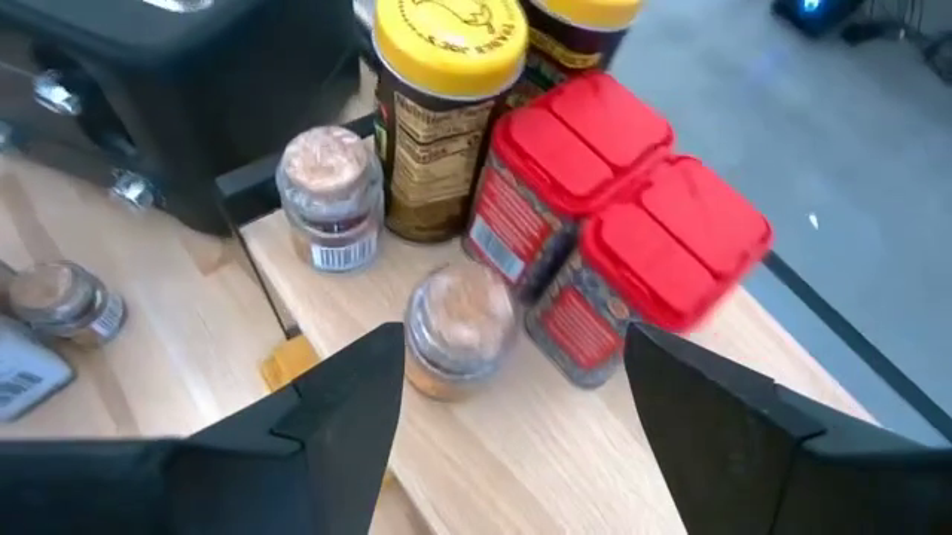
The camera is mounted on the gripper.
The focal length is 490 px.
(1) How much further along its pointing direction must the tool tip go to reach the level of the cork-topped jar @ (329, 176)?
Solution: About 78 millimetres.
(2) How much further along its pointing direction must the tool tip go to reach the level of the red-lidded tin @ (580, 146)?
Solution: About 78 millimetres.
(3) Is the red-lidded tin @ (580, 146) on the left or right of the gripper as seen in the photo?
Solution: Right, I think.
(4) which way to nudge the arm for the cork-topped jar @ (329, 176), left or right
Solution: Going by the photo, left.
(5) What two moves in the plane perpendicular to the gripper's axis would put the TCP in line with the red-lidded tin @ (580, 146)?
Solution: Move 27 millimetres right and 36 millimetres up.
